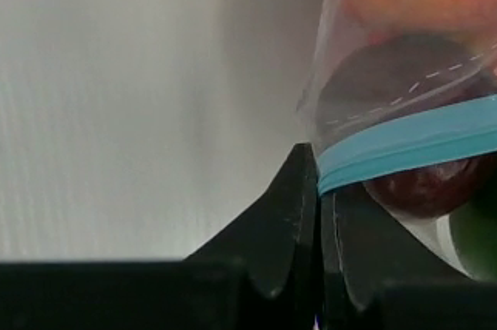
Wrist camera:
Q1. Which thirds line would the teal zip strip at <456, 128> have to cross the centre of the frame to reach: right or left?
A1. left

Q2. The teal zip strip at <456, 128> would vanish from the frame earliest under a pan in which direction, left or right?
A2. left

